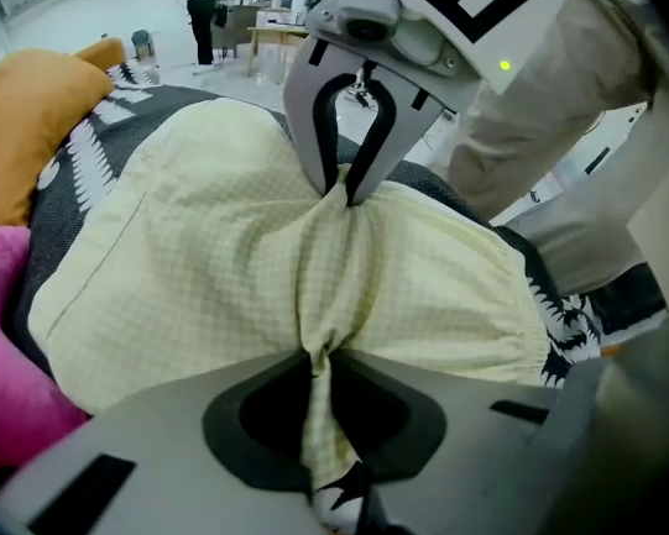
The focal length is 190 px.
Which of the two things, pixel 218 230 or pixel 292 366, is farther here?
pixel 218 230

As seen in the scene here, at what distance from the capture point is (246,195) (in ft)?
0.40

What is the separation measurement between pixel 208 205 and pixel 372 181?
12.1 centimetres

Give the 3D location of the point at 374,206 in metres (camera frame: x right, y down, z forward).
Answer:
(0.032, -0.048, 0.143)

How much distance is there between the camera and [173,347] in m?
0.08

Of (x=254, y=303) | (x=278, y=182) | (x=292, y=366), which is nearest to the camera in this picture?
(x=292, y=366)

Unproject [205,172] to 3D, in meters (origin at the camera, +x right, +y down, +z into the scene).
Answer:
(-0.098, -0.074, 0.113)

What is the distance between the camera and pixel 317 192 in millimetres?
136

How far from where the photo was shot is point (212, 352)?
3.44 inches

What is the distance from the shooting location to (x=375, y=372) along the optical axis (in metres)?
0.08

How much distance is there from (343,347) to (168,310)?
109mm

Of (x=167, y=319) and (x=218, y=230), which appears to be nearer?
(x=167, y=319)

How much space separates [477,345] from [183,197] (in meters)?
0.26

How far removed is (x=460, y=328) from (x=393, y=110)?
0.16 meters

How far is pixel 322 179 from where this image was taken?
0.430 ft

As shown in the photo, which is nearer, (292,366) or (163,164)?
(292,366)

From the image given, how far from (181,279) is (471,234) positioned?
0.23 m

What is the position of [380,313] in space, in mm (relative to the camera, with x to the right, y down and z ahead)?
(29, 29, 117)

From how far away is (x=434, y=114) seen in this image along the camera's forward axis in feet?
0.28

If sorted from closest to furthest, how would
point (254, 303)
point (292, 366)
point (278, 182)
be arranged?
point (292, 366)
point (254, 303)
point (278, 182)

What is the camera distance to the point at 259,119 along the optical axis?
133 mm

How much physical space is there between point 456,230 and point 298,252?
0.14 metres

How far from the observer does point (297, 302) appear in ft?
0.36
